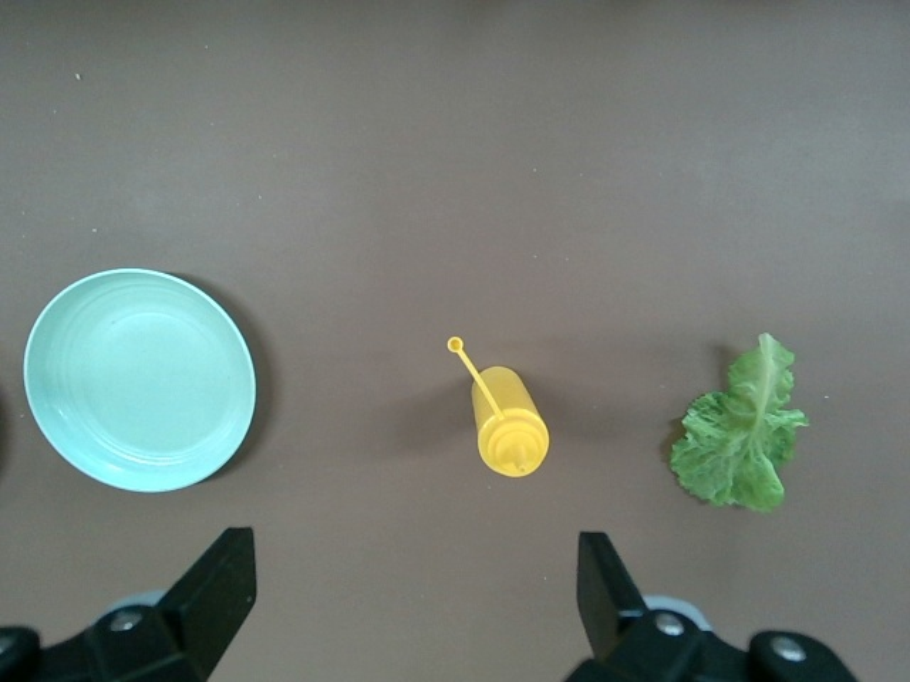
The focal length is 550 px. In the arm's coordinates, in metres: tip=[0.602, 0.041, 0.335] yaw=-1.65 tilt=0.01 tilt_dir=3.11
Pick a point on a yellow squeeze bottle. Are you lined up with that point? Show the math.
Yellow squeeze bottle: at (514, 436)
Going straight down, the gripper lands at: (442, 361)
Gap right in the image ≈ 0.048 m
Gap up in the image ≈ -0.025 m
Image right, in the arm's axes = (cos(yaw), sin(yaw)) = (cos(-1.65), sin(-1.65)) = (-0.079, -0.997)
Image up, in the arm's axes = (-sin(yaw), cos(yaw)) = (0.997, -0.079)
Move = gap right × image right + gap up × image up = 0.048 × (-0.079, -0.997) + (-0.025) × (0.997, -0.079) = (-0.029, -0.046) m
Goal = tip + move = (0.602, 0.041) + (-0.029, -0.046) = (0.573, -0.005) m
Distance to move = √((-0.029)² + (-0.046)²) = 0.054 m
Lined up (within 0.02 m)? 0.054 ≥ 0.02, so no
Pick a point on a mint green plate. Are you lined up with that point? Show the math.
Mint green plate: at (140, 377)
Going straight down, the gripper lands at: (442, 361)
Gap right in the image ≈ -0.273 m
Gap up in the image ≈ -0.010 m
Image right, in the arm's axes = (cos(yaw), sin(yaw)) = (cos(-1.65), sin(-1.65)) = (-0.079, -0.997)
Image up, in the arm's axes = (-sin(yaw), cos(yaw)) = (0.997, -0.079)
Move = gap right × image right + gap up × image up = -0.273 × (-0.079, -0.997) + (-0.010) × (0.997, -0.079) = (0.012, 0.273) m
Goal = tip + move = (0.602, 0.041) + (0.012, 0.273) = (0.614, 0.314) m
Distance to move = √(0.012² + 0.273²) = 0.273 m
Lined up (within 0.02 m)? 0.273 ≥ 0.02, so no
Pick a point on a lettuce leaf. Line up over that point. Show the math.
Lettuce leaf: at (741, 432)
Going straight down, the gripper lands at: (442, 361)
Gap right in the image ≈ 0.268 m
Gap up in the image ≈ -0.066 m
Image right, in the arm's axes = (cos(yaw), sin(yaw)) = (cos(-1.65), sin(-1.65)) = (-0.079, -0.997)
Image up, in the arm's axes = (-sin(yaw), cos(yaw)) = (0.997, -0.079)
Move = gap right × image right + gap up × image up = 0.268 × (-0.079, -0.997) + (-0.066) × (0.997, -0.079) = (-0.087, -0.262) m
Goal = tip + move = (0.602, 0.041) + (-0.087, -0.262) = (0.515, -0.221) m
Distance to move = √((-0.087)² + (-0.262)²) = 0.276 m
Lined up before moving (within 0.02 m)? 0.276 ≥ 0.02, so no
